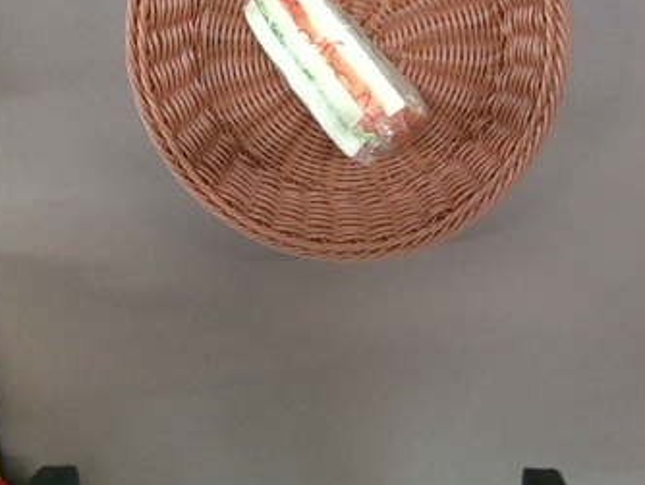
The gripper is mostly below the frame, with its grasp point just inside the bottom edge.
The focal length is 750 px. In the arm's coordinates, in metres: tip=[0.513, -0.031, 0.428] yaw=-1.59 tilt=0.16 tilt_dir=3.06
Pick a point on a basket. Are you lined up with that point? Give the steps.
Basket: pixel (491, 134)
Going straight down, the gripper lands at: (347, 127)
Gap right in the image ≈ 0.104 m
Gap up in the image ≈ -0.001 m
Image right, in the arm's axes = (cos(yaw), sin(yaw)) = (cos(-1.59), sin(-1.59)) = (-0.019, -1.000)
Image up, in the arm's axes = (-sin(yaw), cos(yaw)) = (1.000, -0.019)
Move = gap right · image right + gap up · image up = 0.104 · (-0.019, -1.000) + (-0.001) · (1.000, -0.019) = (-0.003, -0.104) m
New position = tip + move = (0.513, -0.031) + (-0.003, -0.104) = (0.510, -0.135) m
Distance to move = √((-0.003)² + (-0.104)²) = 0.104 m
Lined up (within 0.02 m)? 0.104 ≥ 0.02, so no
